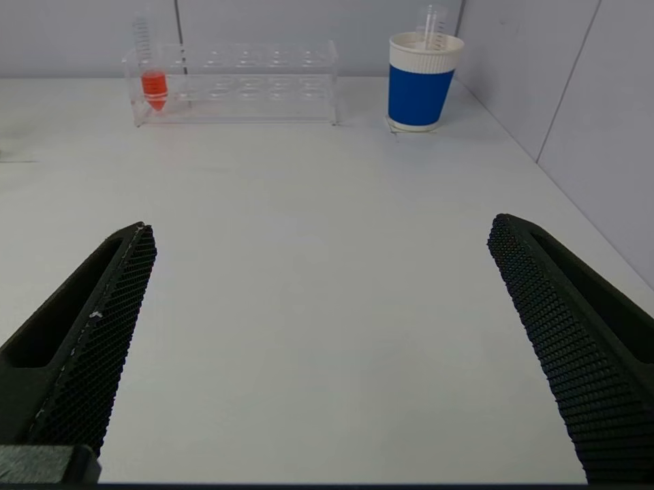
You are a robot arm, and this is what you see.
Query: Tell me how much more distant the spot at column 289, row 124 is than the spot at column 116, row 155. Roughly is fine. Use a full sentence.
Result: Compared with the spot at column 116, row 155, the spot at column 289, row 124 is farther from the lens by 3 in.
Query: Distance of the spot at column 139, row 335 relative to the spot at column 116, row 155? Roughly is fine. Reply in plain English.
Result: Straight-line distance, the spot at column 116, row 155 to the spot at column 139, row 335: 10 in.
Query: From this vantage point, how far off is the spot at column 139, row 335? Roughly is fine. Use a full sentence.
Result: From where the picture was taken, the spot at column 139, row 335 is about 10 in away.
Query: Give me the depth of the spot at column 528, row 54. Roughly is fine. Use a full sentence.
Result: In this image, the depth of the spot at column 528, row 54 is roughly 19 in.
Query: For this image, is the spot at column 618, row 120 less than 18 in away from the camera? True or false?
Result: true
